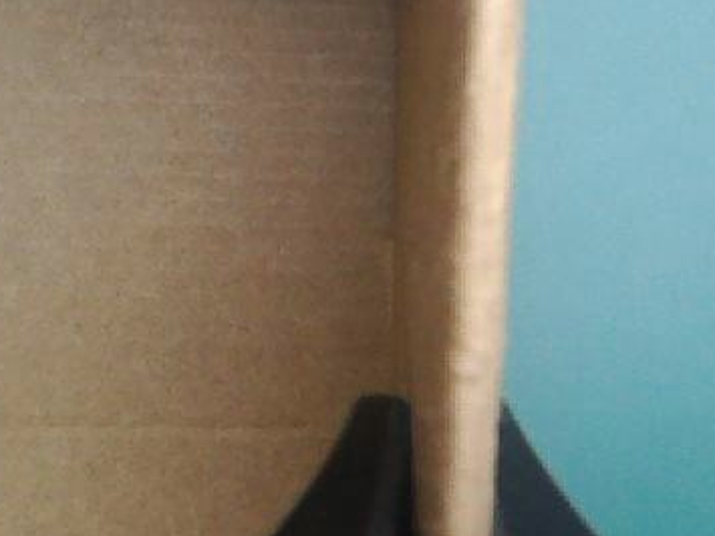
<question>Need depth of the wall located at (462, 134) from the camera. [cm]</question>
<answer>8.3 cm</answer>
<question>is the point at (272, 287) behind the point at (305, 530) depth-wise
Write 1 for yes and 0 for no.</question>
<answer>1</answer>
<question>Depth estimate for the point at (315, 450), please. [cm]</question>
<answer>18.2 cm</answer>
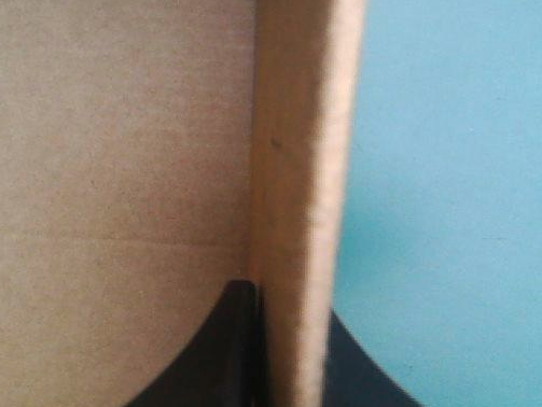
<question>Need depth of the point at (347, 196) from the camera. [cm]</question>
<answer>17.0 cm</answer>
<question>is the point at (192, 363) behind the point at (522, 56) depth-wise
Write 1 for yes and 0 for no.</question>
<answer>0</answer>
<question>Depth estimate for the point at (107, 311), please. [cm]</question>
<answer>17.4 cm</answer>
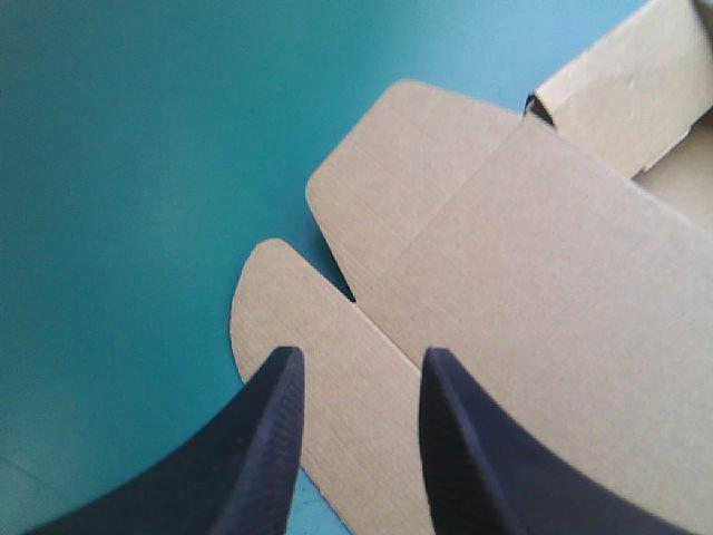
<question>Need depth of the point at (450, 415) from the camera. [cm]</question>
<answer>9.1 cm</answer>
<question>is the point at (443, 454) behind the point at (174, 240) depth-wise
Write 1 for yes and 0 for no.</question>
<answer>0</answer>
<question>Depth estimate for the point at (243, 142), please. [cm]</question>
<answer>50.5 cm</answer>
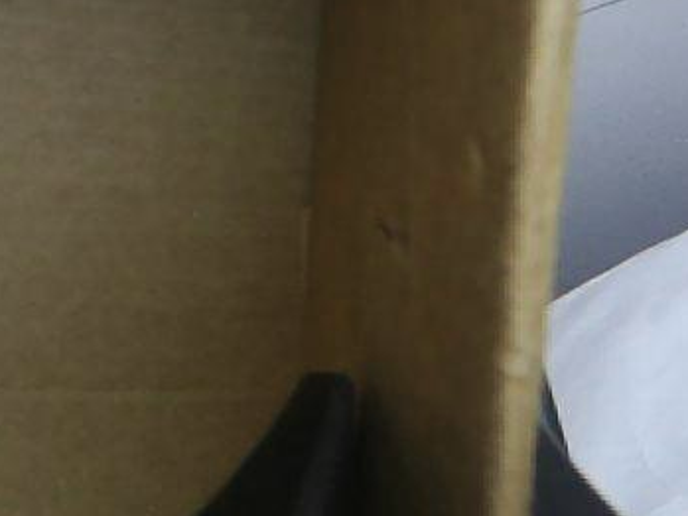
<question>Need depth of the point at (46, 123) from the camera. [cm]</question>
<answer>16.1 cm</answer>
<question>is the point at (56, 107) behind the point at (363, 422) depth-wise
Write 1 for yes and 0 for no.</question>
<answer>1</answer>
<question>Depth estimate for the point at (81, 48), please. [cm]</question>
<answer>15.9 cm</answer>
